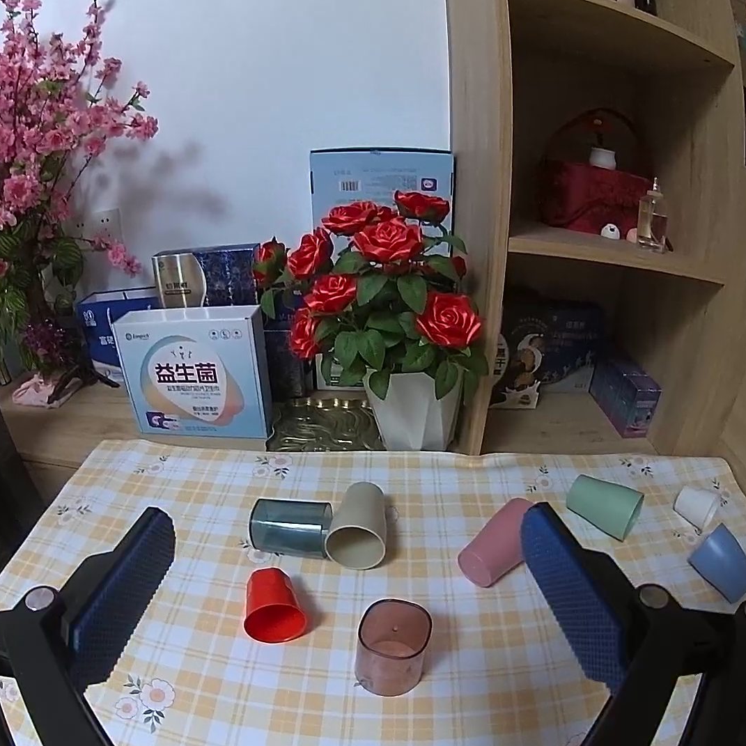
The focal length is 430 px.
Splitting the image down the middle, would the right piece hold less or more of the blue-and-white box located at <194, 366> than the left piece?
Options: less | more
less
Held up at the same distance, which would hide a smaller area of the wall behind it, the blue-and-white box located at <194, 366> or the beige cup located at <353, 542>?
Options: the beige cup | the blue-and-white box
the beige cup
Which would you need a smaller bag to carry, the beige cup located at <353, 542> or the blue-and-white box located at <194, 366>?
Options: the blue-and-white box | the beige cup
the beige cup
